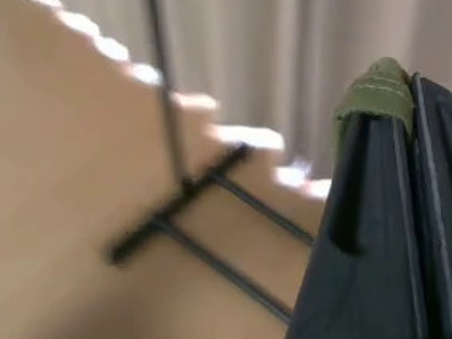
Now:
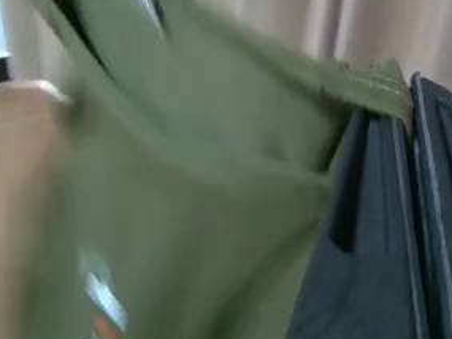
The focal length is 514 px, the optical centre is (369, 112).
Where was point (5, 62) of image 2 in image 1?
out of view
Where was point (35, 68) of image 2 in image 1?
out of view
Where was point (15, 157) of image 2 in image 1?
out of view
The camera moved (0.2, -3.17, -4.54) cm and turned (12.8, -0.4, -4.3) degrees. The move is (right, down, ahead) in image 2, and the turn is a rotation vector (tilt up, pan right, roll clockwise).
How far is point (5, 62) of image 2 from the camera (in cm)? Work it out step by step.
Match in image 1: out of view, so can't triangulate
Depth by eye ~ 179.0 cm
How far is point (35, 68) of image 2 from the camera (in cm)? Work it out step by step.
Match in image 1: out of view, so can't triangulate
Depth by eye ~ 179.9 cm
